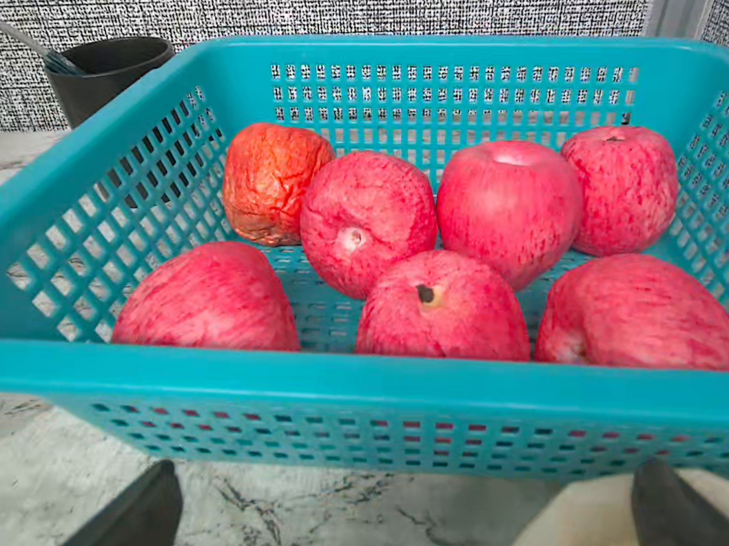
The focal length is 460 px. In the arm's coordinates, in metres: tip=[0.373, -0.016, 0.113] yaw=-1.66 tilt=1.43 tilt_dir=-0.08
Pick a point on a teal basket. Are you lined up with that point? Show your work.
Teal basket: at (436, 391)
Where the gripper would land if it went straight down: below the picture
Error right in the picture ≈ 0.006 m
Error up in the picture ≈ 0.021 m
Picture right, in the arm's axes = (cos(yaw), sin(yaw)) = (cos(-1.66), sin(-1.66)) = (-0.089, -0.996)
Picture up, in the arm's axes = (-sin(yaw), cos(yaw)) = (0.996, -0.089)
Move = error right × picture right + error up × picture up = 0.006 × (-0.089, -0.996) + 0.021 × (0.996, -0.089) = (0.020, -0.008) m
New position = tip + move = (0.373, -0.016) + (0.020, -0.008) = (0.393, -0.024) m
Length of the move = √(0.020² + (-0.008)²) = 0.022 m
Lined up (within 0.02 m)? 0.022 ≥ 0.02, so no
